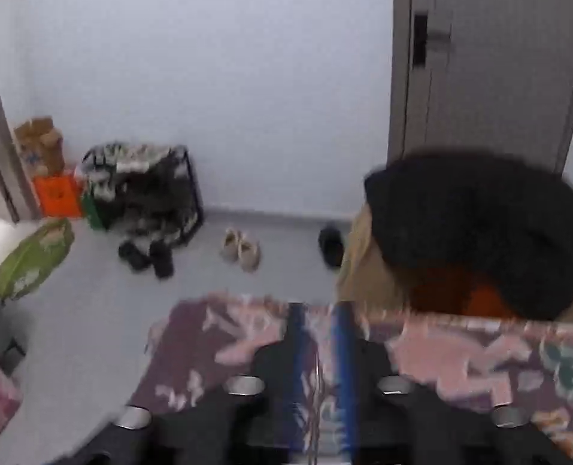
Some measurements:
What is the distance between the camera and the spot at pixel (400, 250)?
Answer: 603 mm
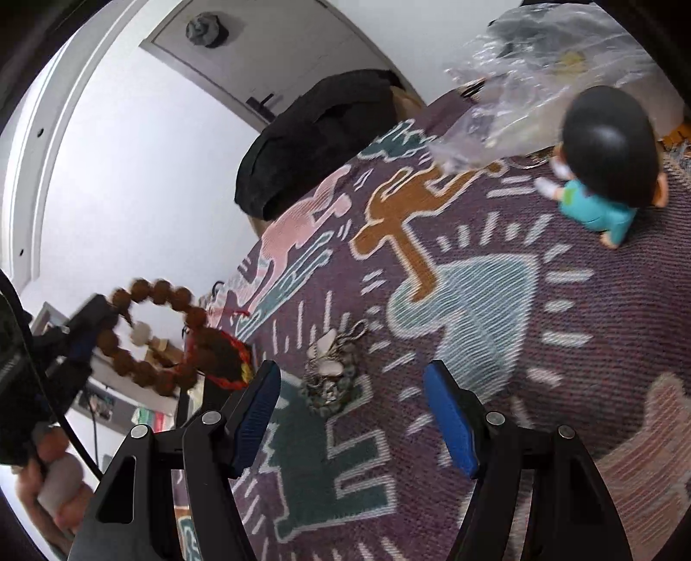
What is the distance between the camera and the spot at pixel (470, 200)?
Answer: 198 mm
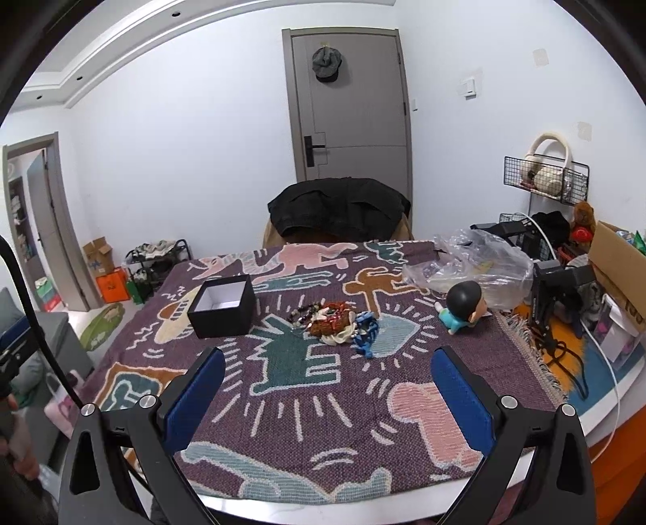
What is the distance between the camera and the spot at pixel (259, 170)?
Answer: 1682 mm
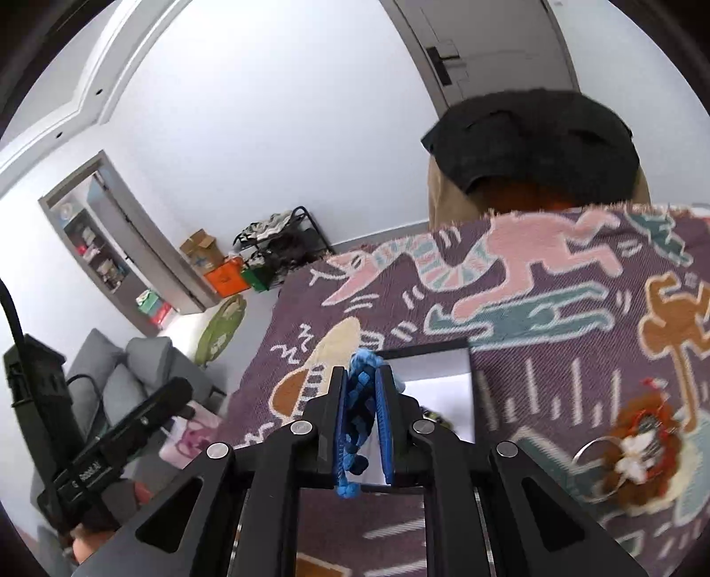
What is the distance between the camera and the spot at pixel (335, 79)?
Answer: 1095 mm
